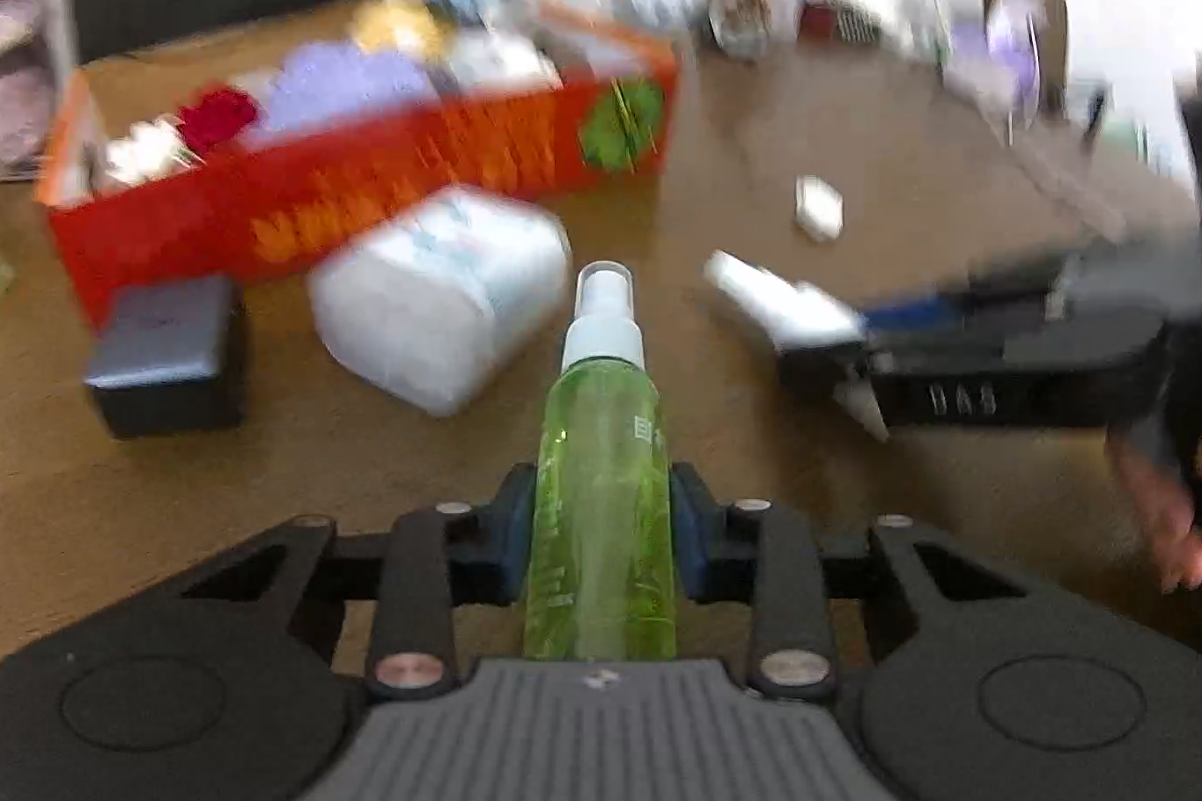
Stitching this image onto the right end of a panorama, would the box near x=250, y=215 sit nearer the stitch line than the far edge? yes
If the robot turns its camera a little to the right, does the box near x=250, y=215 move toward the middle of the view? no
